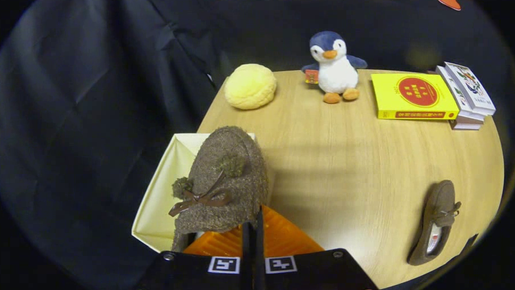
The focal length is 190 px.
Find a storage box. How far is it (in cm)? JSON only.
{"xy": [154, 224], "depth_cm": 31.5}
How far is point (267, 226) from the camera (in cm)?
10.8
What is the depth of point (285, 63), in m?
0.82
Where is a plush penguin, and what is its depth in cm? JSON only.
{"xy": [335, 66], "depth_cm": 45.0}
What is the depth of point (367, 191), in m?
0.33
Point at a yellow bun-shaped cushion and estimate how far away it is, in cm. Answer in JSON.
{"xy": [250, 87], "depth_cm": 53.8}
